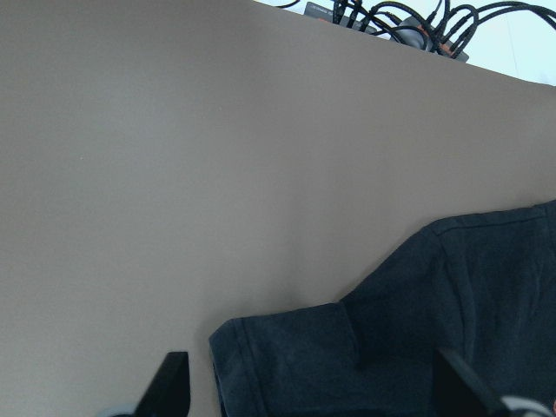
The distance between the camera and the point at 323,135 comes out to 34.8 cm.
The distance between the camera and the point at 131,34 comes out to 33.6 cm.
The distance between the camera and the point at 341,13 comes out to 44.3 cm.
